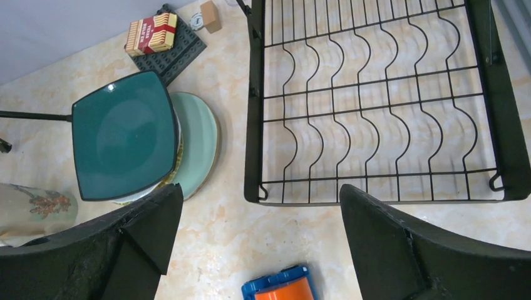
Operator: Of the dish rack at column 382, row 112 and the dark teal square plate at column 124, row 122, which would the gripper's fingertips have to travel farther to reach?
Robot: The dark teal square plate.
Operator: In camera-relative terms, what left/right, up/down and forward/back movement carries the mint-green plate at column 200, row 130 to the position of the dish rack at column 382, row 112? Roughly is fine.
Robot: 26 centimetres to the right, 2 centimetres up, 9 centimetres back.
